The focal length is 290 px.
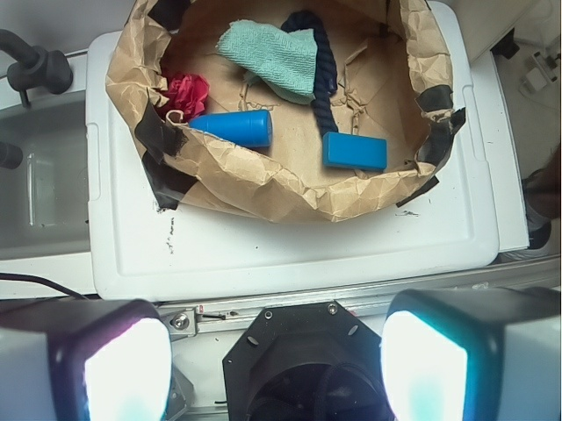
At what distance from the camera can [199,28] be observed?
0.318 m

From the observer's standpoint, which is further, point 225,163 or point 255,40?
point 255,40

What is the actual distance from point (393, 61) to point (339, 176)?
0.132 metres

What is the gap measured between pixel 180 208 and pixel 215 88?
0.462 feet

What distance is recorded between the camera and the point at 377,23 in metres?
0.294

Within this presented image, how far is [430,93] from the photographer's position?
199 mm

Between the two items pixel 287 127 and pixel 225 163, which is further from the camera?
pixel 287 127

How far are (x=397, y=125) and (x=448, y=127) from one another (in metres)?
0.105

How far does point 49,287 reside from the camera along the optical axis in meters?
0.313

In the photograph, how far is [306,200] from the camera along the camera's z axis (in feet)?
0.615

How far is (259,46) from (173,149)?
0.159 m

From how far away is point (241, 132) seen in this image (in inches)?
10.91

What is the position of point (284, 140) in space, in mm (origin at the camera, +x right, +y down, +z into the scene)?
(19, -79, 309)

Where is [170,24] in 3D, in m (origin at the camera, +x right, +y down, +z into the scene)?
(-0.084, -0.166, 0.243)

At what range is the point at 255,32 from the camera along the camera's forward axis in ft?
0.934

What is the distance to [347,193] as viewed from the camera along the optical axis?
0.192 meters

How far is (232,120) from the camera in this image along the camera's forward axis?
278 millimetres

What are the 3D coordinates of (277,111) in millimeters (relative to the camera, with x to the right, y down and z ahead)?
(11, -112, 312)

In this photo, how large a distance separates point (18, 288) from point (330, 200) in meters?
0.367

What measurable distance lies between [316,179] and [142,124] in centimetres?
17.5
